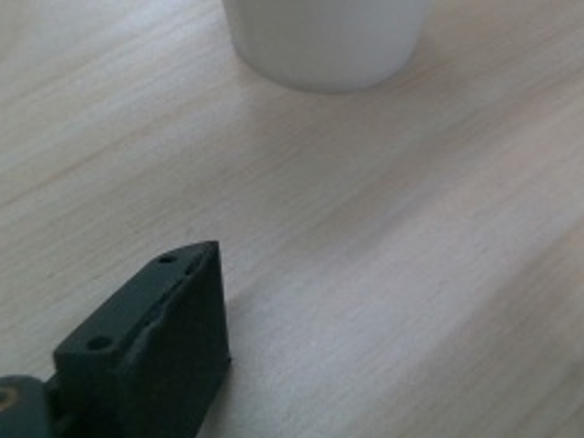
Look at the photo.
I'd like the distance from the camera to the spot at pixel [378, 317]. 11.8 centimeters.
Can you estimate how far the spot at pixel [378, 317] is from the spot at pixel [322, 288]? 1.5 centimeters.
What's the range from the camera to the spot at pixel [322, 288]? 12.2 centimeters.
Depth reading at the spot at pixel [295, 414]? 10.7 centimeters.
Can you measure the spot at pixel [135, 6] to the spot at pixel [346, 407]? 13.3 centimeters.
